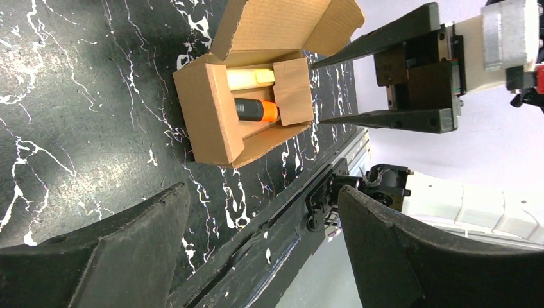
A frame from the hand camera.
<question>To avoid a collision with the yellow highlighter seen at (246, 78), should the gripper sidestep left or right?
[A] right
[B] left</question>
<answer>A</answer>
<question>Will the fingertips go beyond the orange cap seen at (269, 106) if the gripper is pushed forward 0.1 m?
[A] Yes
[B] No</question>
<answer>B</answer>
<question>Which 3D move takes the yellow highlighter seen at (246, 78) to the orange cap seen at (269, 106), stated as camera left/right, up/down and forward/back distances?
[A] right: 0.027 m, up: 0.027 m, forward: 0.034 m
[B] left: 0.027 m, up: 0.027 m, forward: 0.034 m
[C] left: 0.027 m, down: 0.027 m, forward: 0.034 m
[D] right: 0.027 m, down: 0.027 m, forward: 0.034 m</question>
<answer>D</answer>
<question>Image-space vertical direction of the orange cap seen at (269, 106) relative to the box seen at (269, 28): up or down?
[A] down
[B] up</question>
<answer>A</answer>
